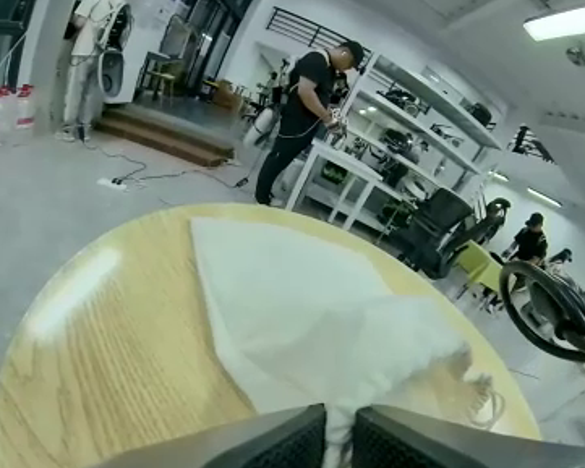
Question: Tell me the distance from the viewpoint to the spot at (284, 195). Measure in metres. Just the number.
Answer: 3.15

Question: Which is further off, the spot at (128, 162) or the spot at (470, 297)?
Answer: spot at (470, 297)

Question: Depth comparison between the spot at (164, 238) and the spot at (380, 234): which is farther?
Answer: spot at (380, 234)

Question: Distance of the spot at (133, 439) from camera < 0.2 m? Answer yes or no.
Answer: yes

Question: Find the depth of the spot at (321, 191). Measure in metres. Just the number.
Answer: 3.34

